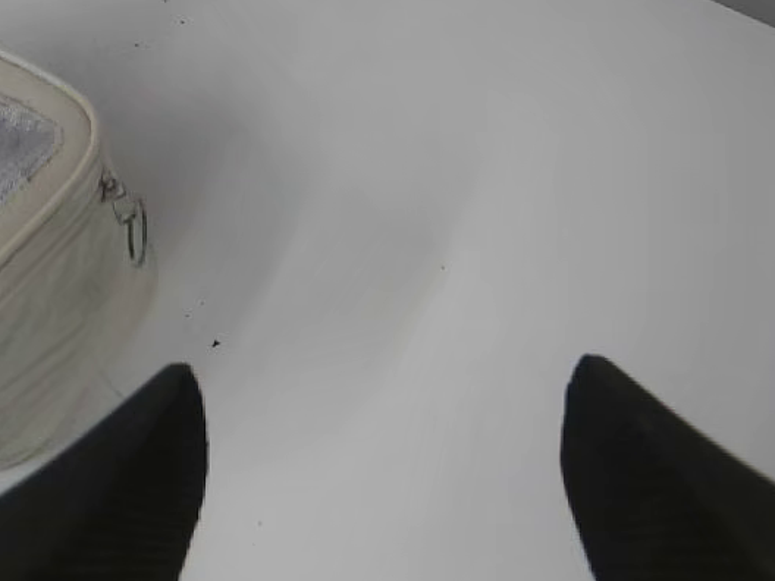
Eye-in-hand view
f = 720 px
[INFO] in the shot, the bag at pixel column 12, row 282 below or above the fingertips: Above.
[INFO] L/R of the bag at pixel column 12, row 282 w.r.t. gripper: Left.
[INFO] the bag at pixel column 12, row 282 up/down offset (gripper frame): Down by 0.026 m.
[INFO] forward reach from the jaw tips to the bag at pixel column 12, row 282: 0.112 m.
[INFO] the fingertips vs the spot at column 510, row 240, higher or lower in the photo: Lower.
